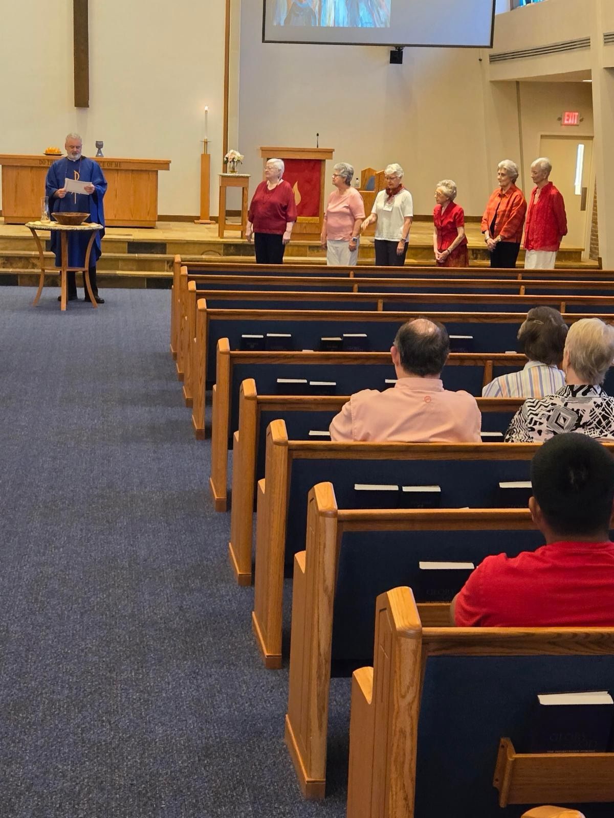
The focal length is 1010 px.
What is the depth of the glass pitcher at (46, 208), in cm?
841.4
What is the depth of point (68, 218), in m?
8.33
